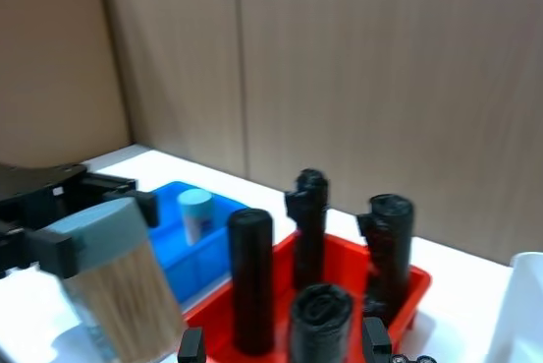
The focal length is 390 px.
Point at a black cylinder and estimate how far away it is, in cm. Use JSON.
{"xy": [250, 226], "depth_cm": 34.3}
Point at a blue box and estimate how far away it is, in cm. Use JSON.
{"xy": [191, 267], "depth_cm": 47.6}
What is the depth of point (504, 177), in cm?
50.9
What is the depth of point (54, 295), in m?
0.501
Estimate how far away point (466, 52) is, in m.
0.477
